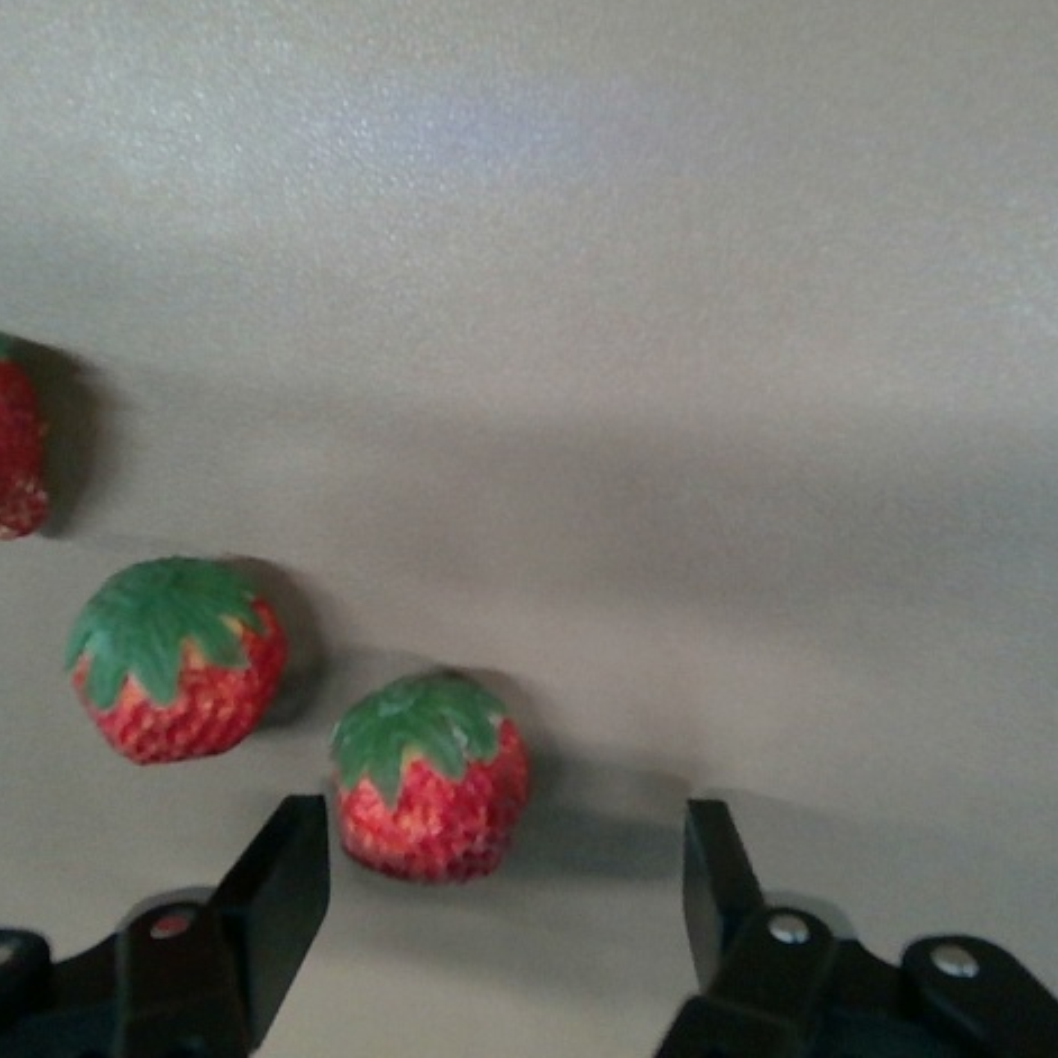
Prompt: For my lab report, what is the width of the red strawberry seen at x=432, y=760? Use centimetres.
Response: 3.0

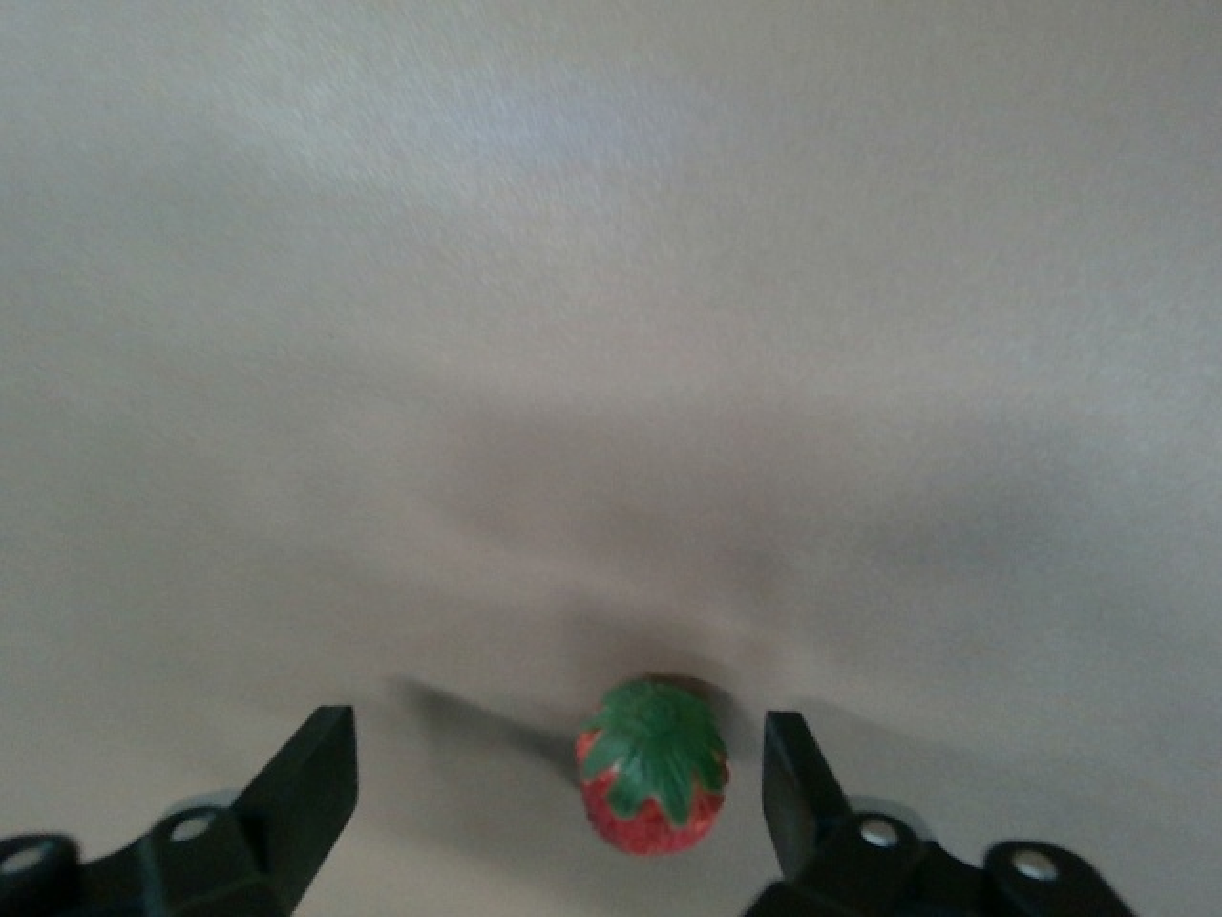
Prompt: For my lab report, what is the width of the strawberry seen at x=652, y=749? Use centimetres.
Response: 2.9

